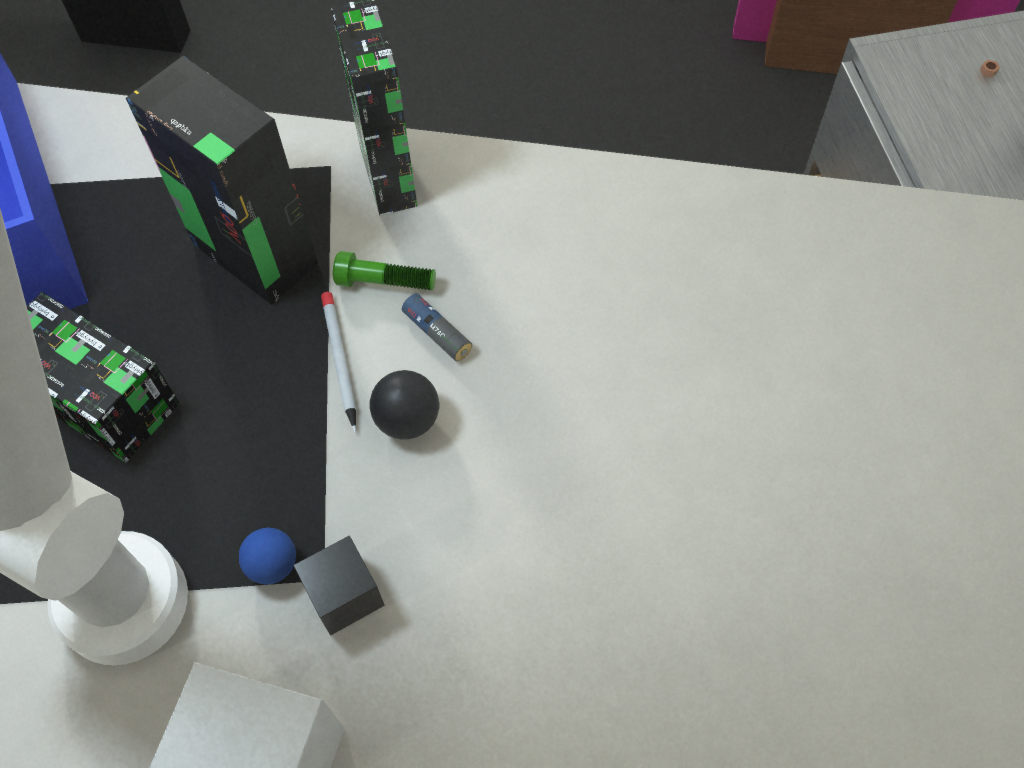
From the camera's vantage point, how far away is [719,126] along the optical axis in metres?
2.22

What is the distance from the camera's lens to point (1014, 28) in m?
1.18

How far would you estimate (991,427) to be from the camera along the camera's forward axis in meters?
0.88

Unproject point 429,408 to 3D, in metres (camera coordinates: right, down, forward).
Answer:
(-0.066, 0.020, 0.848)

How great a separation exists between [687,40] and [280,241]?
5.506 feet

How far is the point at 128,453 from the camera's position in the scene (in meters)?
0.87

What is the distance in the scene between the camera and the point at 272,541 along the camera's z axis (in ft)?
2.61

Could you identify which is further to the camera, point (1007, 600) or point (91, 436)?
point (91, 436)

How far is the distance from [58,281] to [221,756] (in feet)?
1.50

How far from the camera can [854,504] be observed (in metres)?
0.85

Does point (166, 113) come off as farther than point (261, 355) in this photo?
No

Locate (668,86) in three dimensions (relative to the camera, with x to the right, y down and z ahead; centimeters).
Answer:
(33.6, -63.8, 227.5)

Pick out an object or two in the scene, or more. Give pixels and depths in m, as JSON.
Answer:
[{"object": "ball", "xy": [404, 404], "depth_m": 0.838}, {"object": "cube", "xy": [339, 585], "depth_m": 0.774}]

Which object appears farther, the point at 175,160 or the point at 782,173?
the point at 782,173

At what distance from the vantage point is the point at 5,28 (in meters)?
2.39

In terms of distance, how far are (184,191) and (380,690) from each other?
0.44 m

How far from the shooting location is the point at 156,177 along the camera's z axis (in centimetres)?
102.2

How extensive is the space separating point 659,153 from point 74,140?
4.510ft
